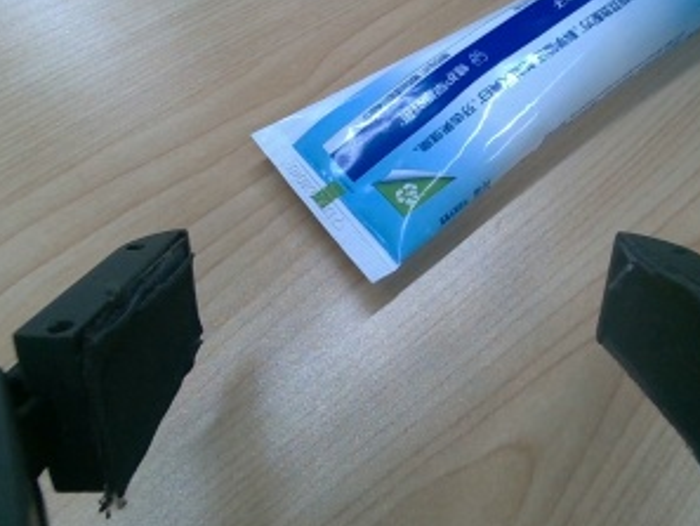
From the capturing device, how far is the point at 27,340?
0.07 meters

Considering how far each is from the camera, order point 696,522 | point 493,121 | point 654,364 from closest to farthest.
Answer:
point 654,364
point 696,522
point 493,121

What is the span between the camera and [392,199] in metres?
0.13

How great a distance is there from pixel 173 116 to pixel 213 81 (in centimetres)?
1.9

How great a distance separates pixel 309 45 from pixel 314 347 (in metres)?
0.11

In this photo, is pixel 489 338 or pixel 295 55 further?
pixel 295 55

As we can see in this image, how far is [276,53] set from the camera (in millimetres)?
177

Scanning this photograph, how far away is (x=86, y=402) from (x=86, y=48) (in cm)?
15.7

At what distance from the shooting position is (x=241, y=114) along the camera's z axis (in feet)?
0.54

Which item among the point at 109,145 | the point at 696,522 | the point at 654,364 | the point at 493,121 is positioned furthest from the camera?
the point at 109,145

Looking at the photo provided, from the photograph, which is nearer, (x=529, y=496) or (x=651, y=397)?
(x=651, y=397)

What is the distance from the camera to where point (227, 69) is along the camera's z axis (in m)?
0.17

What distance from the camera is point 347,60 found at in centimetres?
17.5

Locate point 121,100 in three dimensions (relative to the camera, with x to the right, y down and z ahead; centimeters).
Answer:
(-7.4, -5.3, 16.7)

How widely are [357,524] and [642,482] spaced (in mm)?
64

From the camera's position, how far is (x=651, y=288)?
82 mm

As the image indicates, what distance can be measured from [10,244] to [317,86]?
10.1 centimetres

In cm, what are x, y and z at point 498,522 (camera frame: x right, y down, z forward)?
(3.2, 5.5, 10.7)

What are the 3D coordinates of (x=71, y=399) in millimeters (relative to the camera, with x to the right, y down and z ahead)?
(-36, 18, 67)

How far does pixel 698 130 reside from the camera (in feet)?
0.52

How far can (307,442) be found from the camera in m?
0.12

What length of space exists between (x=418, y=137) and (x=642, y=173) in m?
0.07

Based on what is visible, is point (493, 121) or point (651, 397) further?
point (493, 121)
